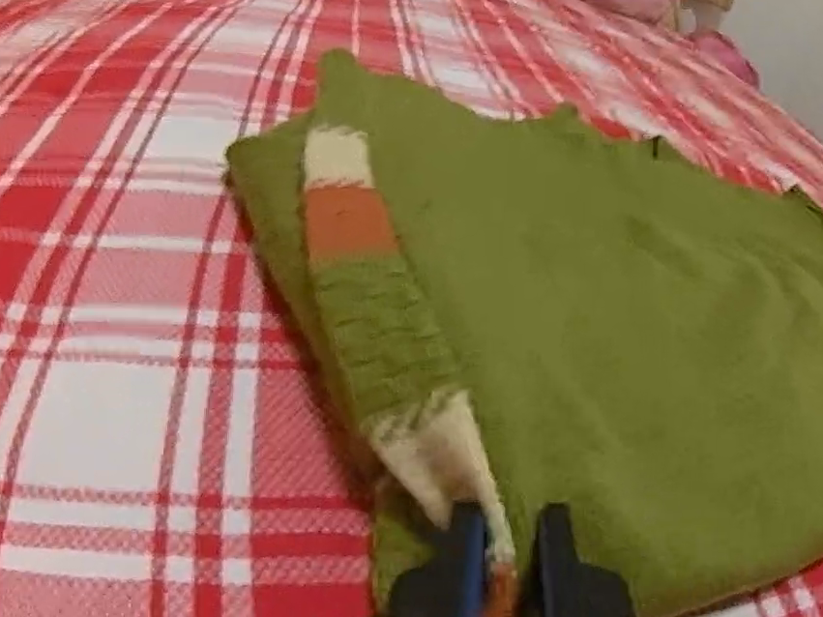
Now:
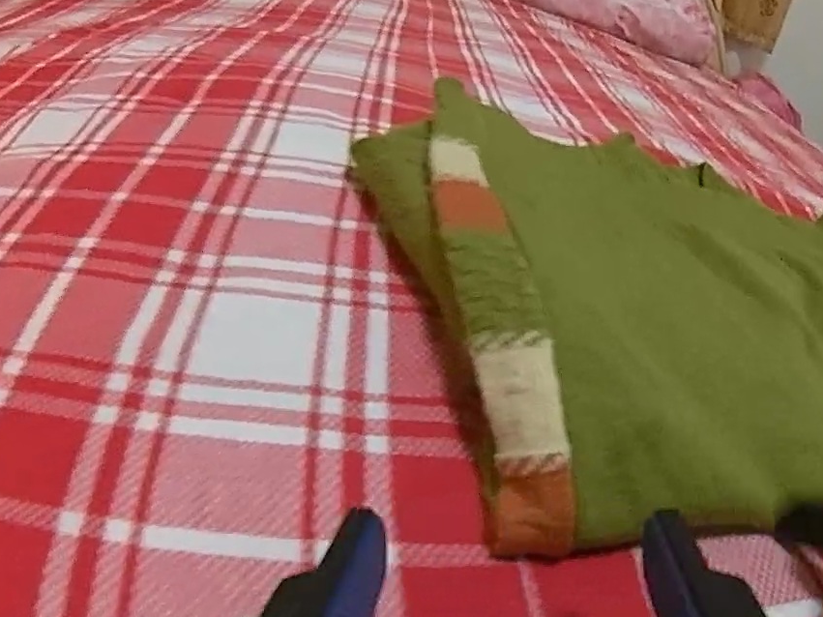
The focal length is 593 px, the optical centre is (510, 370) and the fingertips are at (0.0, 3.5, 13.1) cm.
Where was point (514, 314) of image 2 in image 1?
[412, 373]
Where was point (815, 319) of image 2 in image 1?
[784, 323]
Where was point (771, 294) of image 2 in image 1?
[733, 297]
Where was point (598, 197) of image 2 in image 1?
[533, 188]
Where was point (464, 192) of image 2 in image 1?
[342, 200]
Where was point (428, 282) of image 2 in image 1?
[304, 329]
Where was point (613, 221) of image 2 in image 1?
[550, 220]
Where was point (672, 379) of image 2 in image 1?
[613, 428]
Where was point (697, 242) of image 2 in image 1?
[648, 238]
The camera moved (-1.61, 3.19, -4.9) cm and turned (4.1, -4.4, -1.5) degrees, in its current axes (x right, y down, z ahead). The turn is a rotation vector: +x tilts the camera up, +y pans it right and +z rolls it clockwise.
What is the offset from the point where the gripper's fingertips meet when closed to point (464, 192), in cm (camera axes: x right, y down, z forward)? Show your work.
Same point in image 1: (342, 200)
Lens distortion: too large to triangulate
Depth by eye ≈ 22.5 cm
Right of the camera ≈ -1.8 cm
Down from the camera ≈ -7.0 cm
Offset = (right, down, depth) − fingertips = (-1.8, -7.0, 22.5) − (0.0, 3.5, 13.1) = (-1.8, -10.5, 9.4) cm
Would closing now pinch that exact spot? no
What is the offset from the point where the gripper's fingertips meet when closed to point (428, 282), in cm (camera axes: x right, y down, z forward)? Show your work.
Same point in image 1: (304, 329)
Lens distortion: small
With the camera's turn undone = (304, 329) rotated by (-4.1, 4.4, 1.5) degrees = (355, 367)
Parallax in y = 367 − 282 = 85 px
Pixels from centre = 367 − 370 = -3 px
Depth = (focal length × move down − pixels from centre × move ahead) / parallax = (593 × 3.19 − (-3) × (-4.9)) / 85 = (1891.67 − 14.7) / 85 = 1876.97 / 85 = 22.1 cm
Right of the camera = (x − centre x) × depth / focal length = (428 − 510) × 22.1 / 593 = -3.1 cm
Down from the camera = (y − centre y) × depth / focal length = (282 − 370) × 22.1 / 593 = -3.3 cm
Offset = (right, down, depth) − fingertips = (-3.1, -3.3, 22.1) − (0.0, 3.5, 13.1) = (-3.1, -6.8, 9.0) cm
Would closing now pinch that exact spot? no
